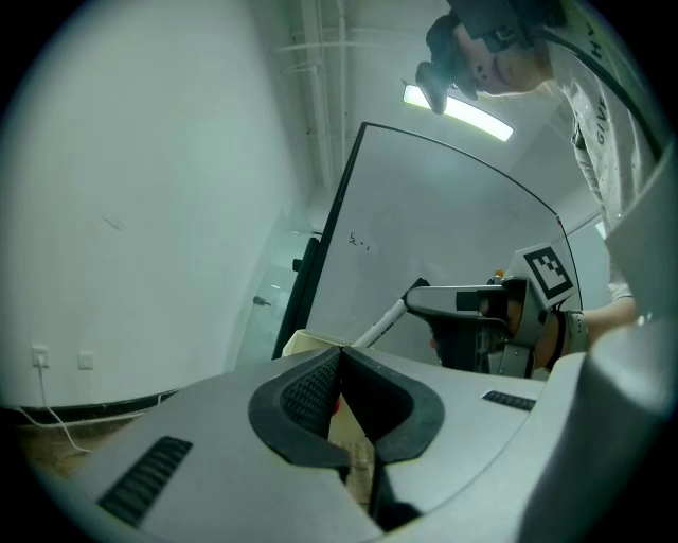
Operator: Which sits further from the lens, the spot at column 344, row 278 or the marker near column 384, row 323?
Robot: the spot at column 344, row 278
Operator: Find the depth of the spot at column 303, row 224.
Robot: 267 cm
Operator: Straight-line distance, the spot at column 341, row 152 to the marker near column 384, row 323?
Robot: 288 cm
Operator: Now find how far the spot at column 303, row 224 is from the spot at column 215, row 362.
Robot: 232 cm
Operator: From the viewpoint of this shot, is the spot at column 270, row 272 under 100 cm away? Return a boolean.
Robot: false
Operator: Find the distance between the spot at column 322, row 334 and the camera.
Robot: 27 cm
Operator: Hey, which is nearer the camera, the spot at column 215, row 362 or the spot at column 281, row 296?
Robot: the spot at column 215, row 362
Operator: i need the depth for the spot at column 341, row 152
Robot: 226 cm
